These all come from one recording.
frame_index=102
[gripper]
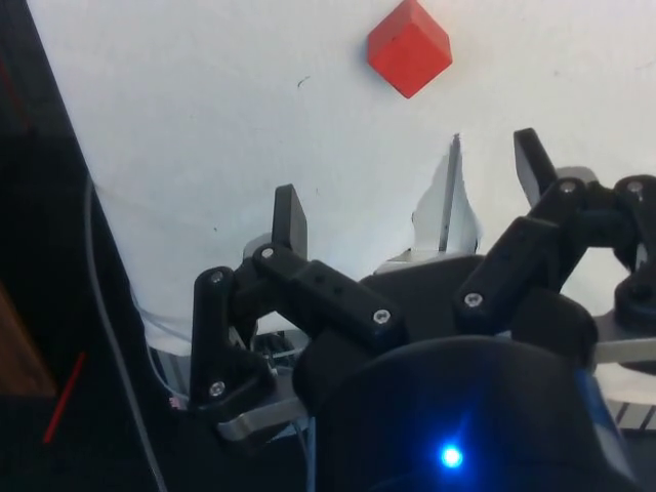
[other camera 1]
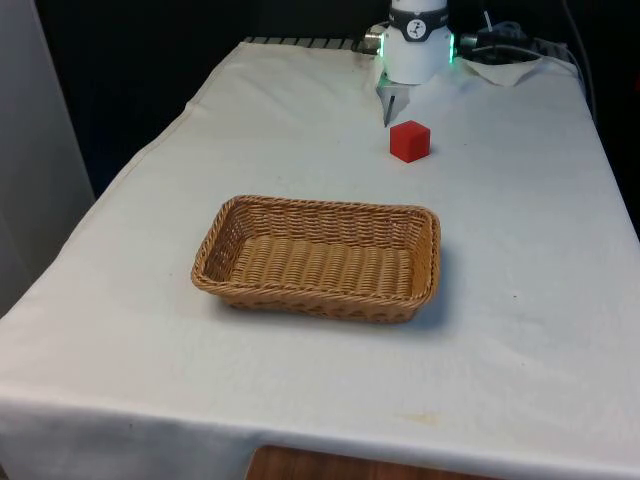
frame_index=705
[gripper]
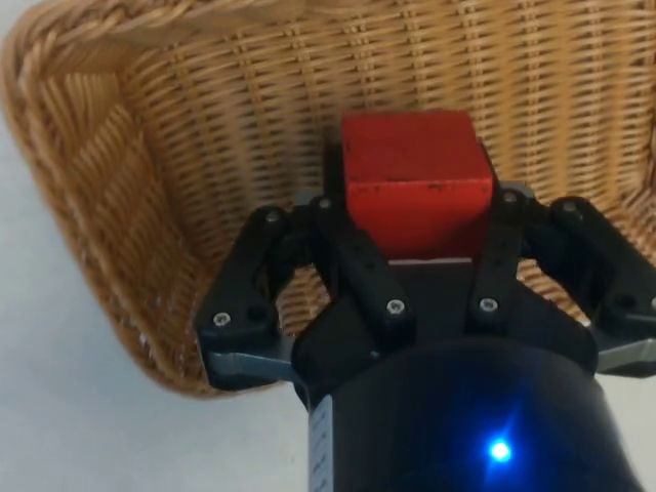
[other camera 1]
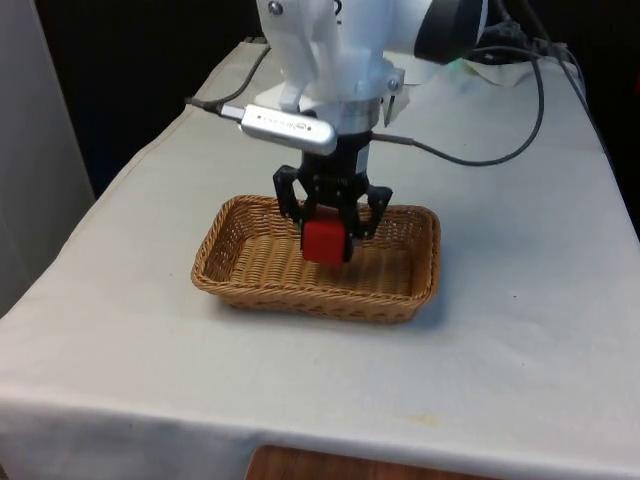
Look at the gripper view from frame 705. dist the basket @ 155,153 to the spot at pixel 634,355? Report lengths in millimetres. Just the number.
220
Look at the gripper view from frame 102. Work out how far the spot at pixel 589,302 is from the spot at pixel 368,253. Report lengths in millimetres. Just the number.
272
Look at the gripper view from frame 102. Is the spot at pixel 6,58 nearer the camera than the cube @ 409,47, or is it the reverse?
cube @ 409,47
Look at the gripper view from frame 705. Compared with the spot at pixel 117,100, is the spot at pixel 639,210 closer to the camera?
Nope.
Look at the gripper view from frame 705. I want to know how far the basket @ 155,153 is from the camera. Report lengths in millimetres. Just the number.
289
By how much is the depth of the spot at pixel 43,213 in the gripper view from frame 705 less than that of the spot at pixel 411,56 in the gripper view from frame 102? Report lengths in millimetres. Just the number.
184
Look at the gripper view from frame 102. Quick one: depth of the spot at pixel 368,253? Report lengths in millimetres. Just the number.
717
